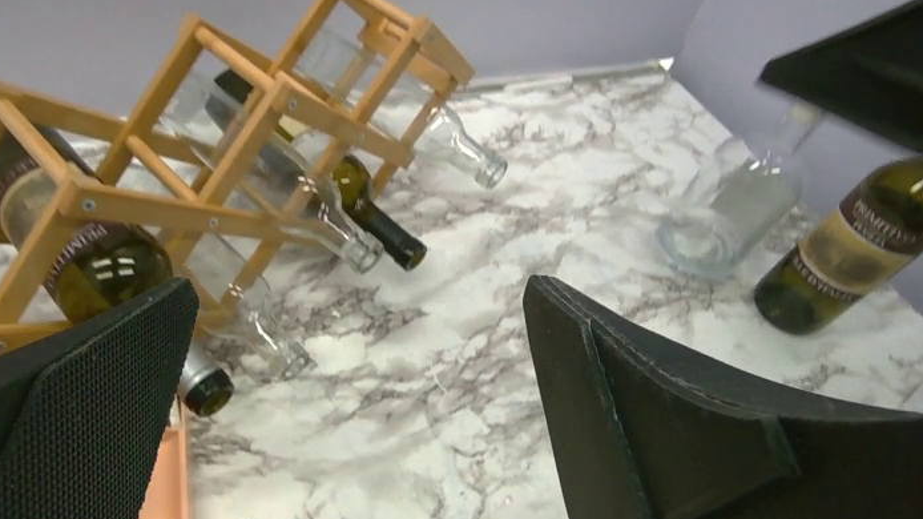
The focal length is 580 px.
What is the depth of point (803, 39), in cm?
76.7
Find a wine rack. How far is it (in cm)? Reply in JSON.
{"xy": [403, 39], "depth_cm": 48.3}
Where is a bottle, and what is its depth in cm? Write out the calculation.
Location: (885, 225)
Edges: (834, 210), (887, 278)
Size in pixels = √((887 - 834)² + (278 - 210)²) = 86 px
Real size ≈ 7.4 cm
Distance from the camera = focal length · real size / size in pixels = 580 · 7.4 / 86 = 49.9 cm
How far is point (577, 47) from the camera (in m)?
0.883
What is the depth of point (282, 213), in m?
0.458
